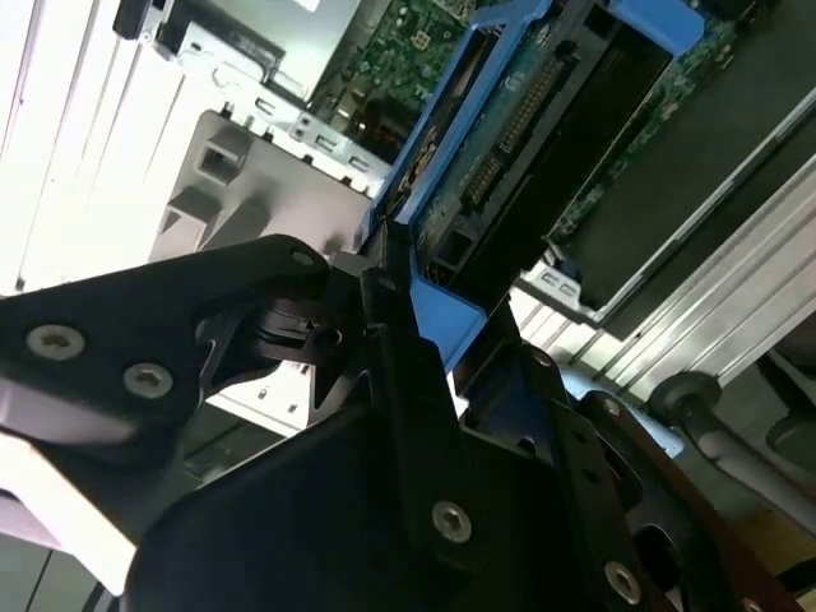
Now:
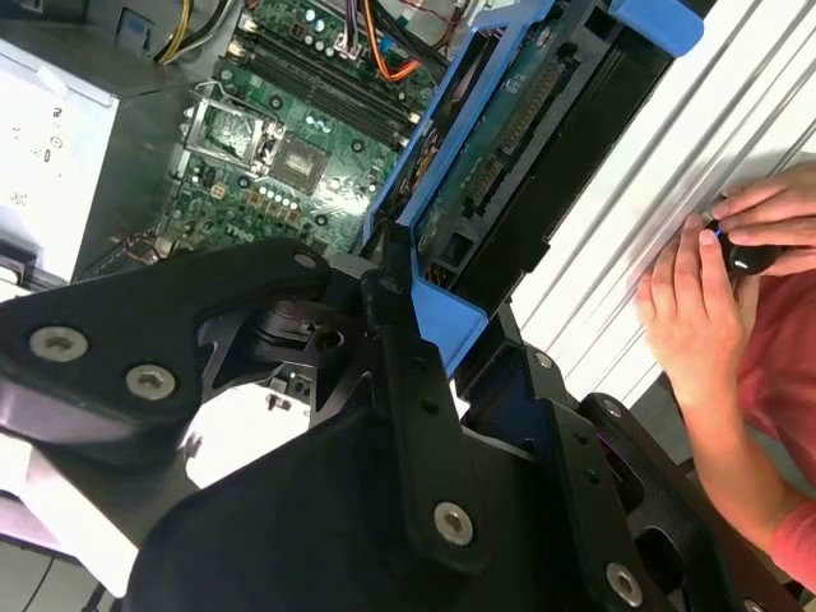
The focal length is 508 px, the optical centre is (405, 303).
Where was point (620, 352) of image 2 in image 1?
[787, 276]
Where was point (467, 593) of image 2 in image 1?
on the gripper
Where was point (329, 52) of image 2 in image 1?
out of view
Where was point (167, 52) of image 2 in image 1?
out of view
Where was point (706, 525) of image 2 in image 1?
on the gripper
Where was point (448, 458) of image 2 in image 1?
on the gripper
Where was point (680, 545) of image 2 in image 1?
on the gripper
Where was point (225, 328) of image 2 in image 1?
on the gripper
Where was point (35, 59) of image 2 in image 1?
out of view
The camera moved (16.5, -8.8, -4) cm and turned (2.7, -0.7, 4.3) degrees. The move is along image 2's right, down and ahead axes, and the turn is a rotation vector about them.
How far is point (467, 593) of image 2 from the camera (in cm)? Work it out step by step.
In image 1: it moves with the camera, so can't triangulate
Estimated depth ~ 6.1 cm
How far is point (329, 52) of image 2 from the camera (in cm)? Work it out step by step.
In image 1: out of view, so can't triangulate
Estimated depth ~ 38.8 cm
